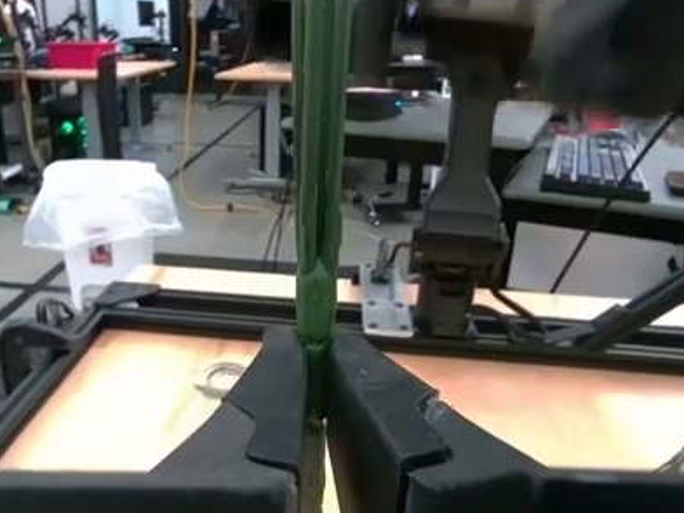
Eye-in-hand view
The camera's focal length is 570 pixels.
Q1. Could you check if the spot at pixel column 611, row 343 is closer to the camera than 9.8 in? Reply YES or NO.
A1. NO

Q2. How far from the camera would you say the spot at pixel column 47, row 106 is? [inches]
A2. 162.5

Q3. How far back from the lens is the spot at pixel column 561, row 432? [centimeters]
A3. 49.7

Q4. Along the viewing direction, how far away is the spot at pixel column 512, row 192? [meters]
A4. 0.978

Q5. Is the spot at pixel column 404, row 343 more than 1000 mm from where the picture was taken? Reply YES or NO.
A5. NO

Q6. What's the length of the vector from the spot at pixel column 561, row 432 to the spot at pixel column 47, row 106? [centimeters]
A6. 458.6

